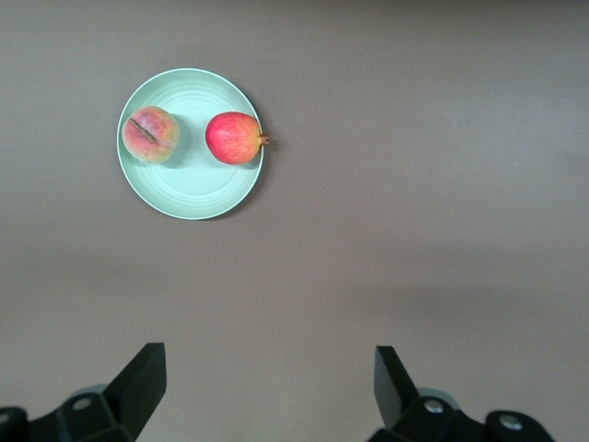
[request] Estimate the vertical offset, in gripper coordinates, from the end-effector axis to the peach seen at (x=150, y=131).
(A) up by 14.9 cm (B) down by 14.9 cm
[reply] A
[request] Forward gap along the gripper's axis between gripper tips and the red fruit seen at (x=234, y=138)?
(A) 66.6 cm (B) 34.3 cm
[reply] B
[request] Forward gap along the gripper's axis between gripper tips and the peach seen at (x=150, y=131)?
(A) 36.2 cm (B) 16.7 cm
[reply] A
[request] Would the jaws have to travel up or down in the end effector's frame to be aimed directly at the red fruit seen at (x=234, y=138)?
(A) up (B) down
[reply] A
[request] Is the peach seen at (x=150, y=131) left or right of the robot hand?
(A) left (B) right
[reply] A
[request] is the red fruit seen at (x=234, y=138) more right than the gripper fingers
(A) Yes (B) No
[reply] B
